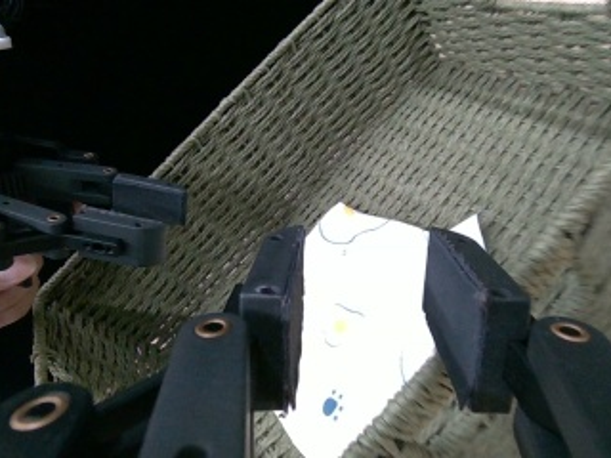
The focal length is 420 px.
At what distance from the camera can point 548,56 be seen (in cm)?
27.7

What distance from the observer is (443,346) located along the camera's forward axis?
88mm

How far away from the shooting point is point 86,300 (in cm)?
32.5

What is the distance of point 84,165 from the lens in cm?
24.3

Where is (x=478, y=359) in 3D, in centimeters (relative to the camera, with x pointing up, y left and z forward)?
(-2.4, -3.1, 7.3)

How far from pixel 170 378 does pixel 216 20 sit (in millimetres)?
883

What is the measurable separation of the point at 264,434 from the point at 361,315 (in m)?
0.102

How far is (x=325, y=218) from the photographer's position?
333mm

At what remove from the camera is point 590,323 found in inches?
6.33

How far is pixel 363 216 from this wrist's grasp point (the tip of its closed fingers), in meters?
0.189

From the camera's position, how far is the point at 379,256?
0.897ft

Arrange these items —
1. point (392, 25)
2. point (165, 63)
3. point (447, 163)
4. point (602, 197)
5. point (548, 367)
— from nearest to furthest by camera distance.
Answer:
1. point (548, 367)
2. point (602, 197)
3. point (447, 163)
4. point (392, 25)
5. point (165, 63)

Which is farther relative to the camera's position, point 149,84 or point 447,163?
point 149,84

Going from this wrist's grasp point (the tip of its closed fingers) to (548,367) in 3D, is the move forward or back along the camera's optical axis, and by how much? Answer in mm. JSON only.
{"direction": "back", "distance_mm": 52}

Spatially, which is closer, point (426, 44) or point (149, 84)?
point (426, 44)

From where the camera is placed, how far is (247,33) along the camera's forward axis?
853mm

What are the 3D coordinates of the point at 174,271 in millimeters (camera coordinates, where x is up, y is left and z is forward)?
(-36, 109, 351)

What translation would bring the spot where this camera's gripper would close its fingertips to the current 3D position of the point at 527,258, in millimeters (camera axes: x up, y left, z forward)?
(-2, -53, 10)

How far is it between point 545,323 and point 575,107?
0.894 feet

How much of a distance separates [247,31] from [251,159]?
2.041ft

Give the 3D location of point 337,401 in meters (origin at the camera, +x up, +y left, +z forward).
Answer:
(-0.100, -0.019, 0.240)

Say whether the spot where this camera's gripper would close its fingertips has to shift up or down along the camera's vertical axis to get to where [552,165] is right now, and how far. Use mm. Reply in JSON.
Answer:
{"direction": "up", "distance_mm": 48}

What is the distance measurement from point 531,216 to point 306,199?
0.193 m

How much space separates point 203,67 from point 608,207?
0.846 metres

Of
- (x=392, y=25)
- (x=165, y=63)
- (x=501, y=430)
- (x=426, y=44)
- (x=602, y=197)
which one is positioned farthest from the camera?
(x=165, y=63)

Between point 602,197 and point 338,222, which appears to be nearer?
point 602,197

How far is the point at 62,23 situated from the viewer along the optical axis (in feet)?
2.347
